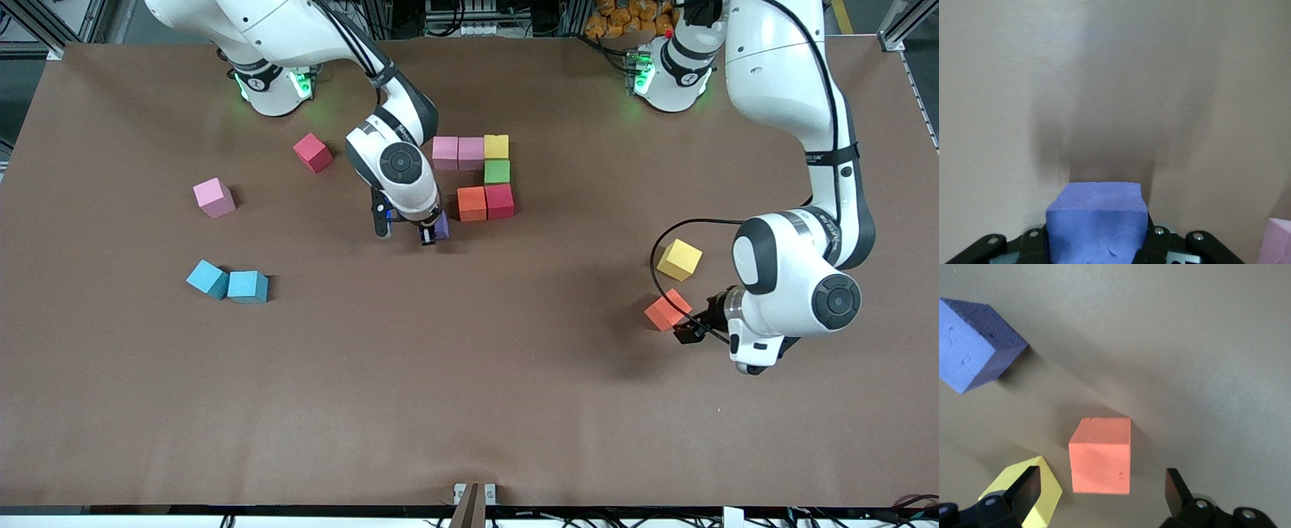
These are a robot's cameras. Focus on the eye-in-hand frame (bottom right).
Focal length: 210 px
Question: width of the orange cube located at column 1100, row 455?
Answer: approx. 0.060 meters

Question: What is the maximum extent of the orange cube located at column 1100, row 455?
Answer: approx. 0.085 meters

